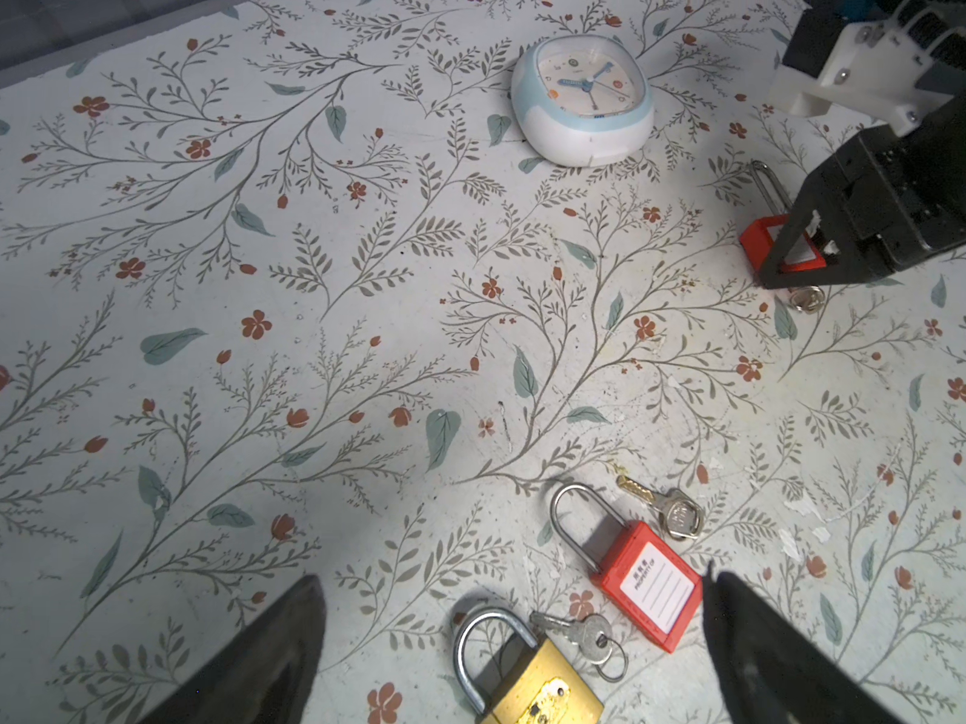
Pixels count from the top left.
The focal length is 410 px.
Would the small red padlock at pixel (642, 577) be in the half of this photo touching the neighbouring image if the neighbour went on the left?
no
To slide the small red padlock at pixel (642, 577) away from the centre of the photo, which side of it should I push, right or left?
left
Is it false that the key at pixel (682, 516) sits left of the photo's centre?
yes
